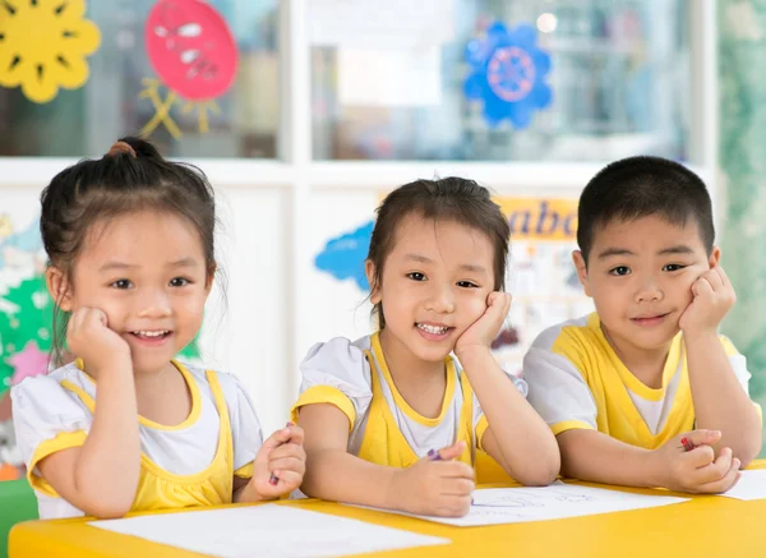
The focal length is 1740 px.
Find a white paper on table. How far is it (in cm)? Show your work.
Pixel: (547, 505)
Opposite edges: (381, 510), (687, 499)
Span in the image = √((687 − 381)² + (510 − 499)²) = 306 px
True span ≈ 28.6 cm
Distance = focal length × true span ÷ span in the image = 1740 × 28.6 ÷ 306 = 162.6 cm
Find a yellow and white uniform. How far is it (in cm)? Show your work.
Pixel: (164, 448)
Opposite edges: (15, 425), (258, 448)
Span in the image = √((258 − 15)² + (448 − 425)²) = 244 px
True span ≈ 24.2 cm
Distance = focal length × true span ÷ span in the image = 1740 × 24.2 ÷ 244 = 172.6 cm
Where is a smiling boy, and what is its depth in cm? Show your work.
Pixel: (646, 341)
Opposite edges: (638, 157), (654, 484)
Span in the image = √((654 − 638)² + (484 − 157)²) = 327 px
True span ≈ 36.6 cm
Distance = focal length × true span ÷ span in the image = 1740 × 36.6 ÷ 327 = 194.8 cm
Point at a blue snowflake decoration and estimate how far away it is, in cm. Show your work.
Pixel: (508, 74)
Opposite edges: (499, 22), (517, 128)
Span in the image = √((517 − 499)² + (128 − 22)²) = 108 px
True span ≈ 21.1 cm
Distance = focal length × true span ÷ span in the image = 1740 × 21.1 ÷ 108 = 339.9 cm
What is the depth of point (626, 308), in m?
1.938
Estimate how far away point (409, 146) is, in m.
3.359
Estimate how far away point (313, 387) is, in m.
1.820
